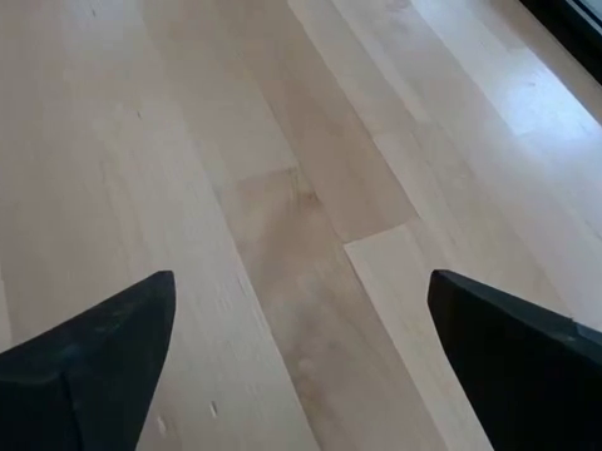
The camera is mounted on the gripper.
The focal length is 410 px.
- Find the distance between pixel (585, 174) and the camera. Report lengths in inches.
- 10.2 in.
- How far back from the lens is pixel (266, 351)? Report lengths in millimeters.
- 163 mm.
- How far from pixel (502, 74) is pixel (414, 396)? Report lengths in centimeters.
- 22.7 cm.
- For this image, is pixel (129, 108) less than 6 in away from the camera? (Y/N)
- N.
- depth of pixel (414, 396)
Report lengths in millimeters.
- 170 mm.
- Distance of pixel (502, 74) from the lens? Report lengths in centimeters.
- 28.9 cm.
